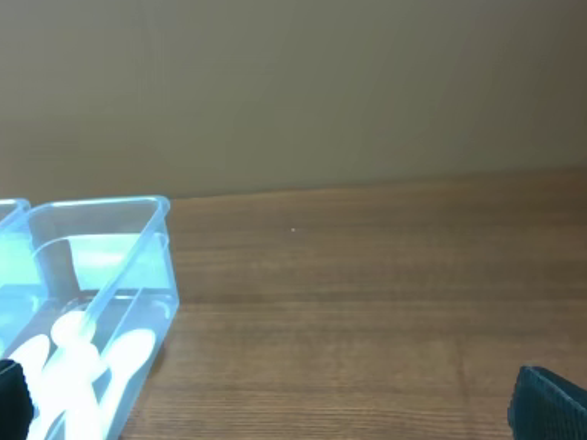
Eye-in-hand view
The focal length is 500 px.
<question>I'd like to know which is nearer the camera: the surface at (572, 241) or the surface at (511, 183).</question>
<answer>surface at (572, 241)</answer>
